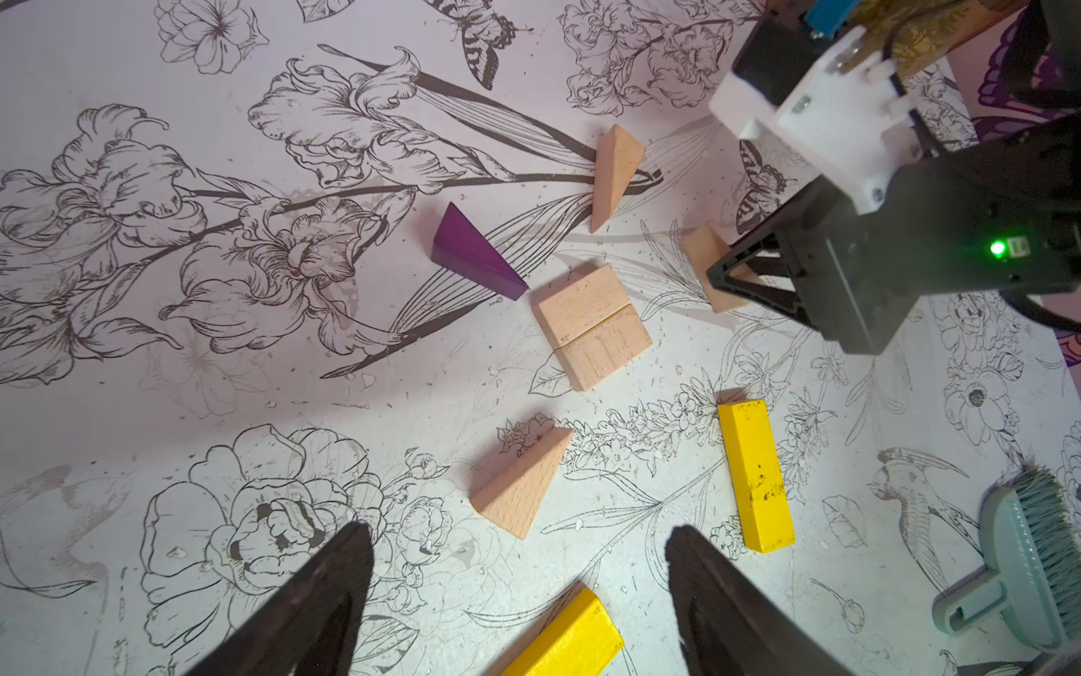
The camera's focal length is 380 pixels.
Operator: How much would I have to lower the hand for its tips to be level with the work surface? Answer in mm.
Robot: 131 mm.
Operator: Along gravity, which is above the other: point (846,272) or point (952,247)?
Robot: Point (952,247).
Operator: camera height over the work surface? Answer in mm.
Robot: 230 mm.
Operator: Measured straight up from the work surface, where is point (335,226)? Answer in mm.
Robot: 0 mm.
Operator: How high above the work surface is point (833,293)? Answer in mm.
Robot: 106 mm.
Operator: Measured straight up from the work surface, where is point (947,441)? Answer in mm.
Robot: 0 mm.
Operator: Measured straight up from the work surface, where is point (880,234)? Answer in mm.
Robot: 122 mm.
